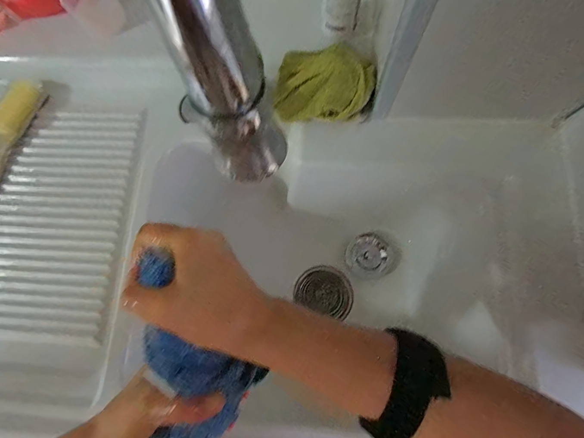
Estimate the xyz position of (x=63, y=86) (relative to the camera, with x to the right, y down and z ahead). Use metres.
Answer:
(-0.353, -0.205, 0.483)

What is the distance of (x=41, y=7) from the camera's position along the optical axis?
0.452m

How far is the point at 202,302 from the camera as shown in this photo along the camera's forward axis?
0.196 m

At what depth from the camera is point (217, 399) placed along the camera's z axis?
0.218 meters

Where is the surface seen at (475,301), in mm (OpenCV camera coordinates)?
(229, 102, 391)

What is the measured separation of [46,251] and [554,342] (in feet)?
2.044

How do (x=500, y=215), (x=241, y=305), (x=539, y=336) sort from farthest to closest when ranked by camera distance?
(x=500, y=215) > (x=539, y=336) > (x=241, y=305)

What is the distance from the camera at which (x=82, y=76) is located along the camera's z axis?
47.9 centimetres

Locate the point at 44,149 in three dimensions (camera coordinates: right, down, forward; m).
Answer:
(-0.363, -0.101, 0.459)

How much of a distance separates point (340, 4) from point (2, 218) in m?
0.527

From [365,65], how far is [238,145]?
30.9 cm

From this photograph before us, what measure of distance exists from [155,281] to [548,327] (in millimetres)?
388

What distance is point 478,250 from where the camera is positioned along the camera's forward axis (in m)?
0.395

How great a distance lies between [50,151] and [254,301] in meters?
0.442

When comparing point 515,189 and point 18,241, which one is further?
point 18,241

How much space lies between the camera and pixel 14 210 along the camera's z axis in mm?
440

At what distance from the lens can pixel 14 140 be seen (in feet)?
1.522

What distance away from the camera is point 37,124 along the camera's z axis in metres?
0.471

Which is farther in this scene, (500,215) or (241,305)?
(500,215)

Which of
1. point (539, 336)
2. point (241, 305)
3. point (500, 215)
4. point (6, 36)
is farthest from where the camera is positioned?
point (6, 36)

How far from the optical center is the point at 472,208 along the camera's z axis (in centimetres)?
40.3

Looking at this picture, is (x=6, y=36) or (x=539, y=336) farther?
(x=6, y=36)

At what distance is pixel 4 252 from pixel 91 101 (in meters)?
0.244
